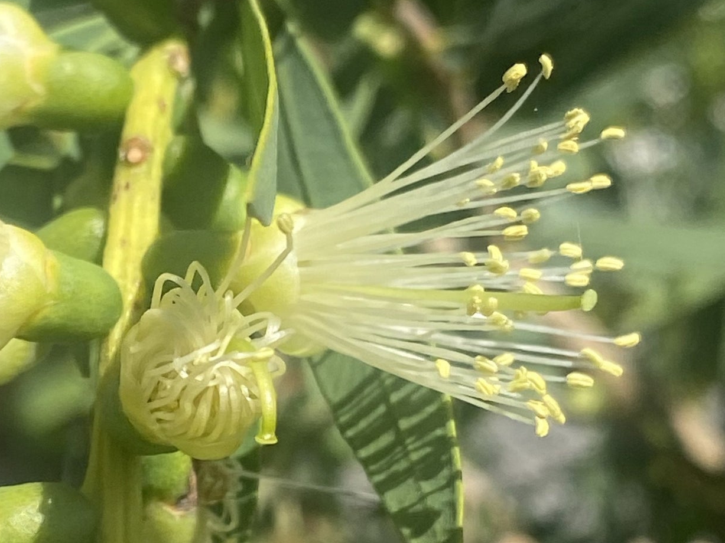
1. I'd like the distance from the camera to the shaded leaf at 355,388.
About 10.0 cm from the camera.
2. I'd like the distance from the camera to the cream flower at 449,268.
About 10.4 cm from the camera.
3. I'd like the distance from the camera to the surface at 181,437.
About 8.7 cm from the camera.
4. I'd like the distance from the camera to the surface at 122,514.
About 9.0 cm from the camera.
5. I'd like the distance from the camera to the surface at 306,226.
About 9.6 cm from the camera.
